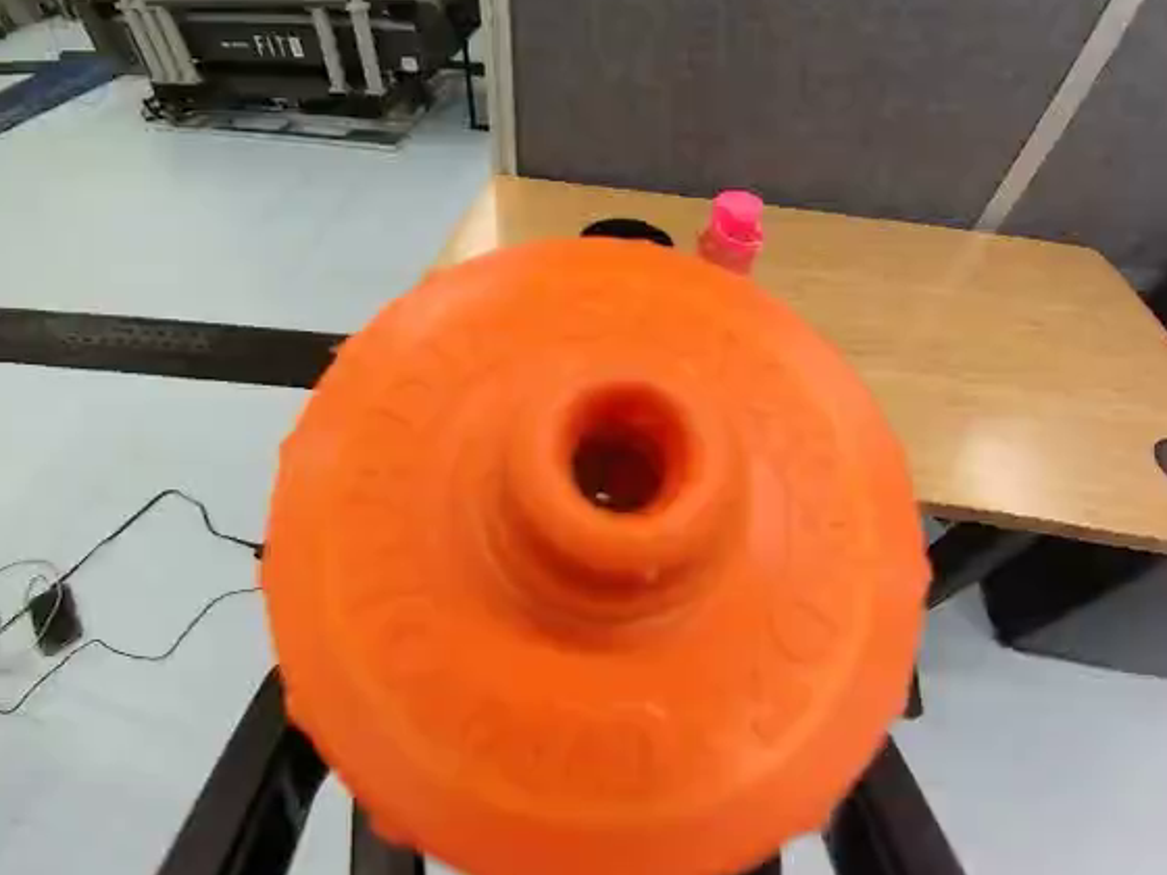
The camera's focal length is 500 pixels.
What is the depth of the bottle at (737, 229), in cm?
51.8
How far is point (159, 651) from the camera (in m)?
1.08
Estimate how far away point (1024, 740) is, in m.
0.98
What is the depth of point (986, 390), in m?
0.60
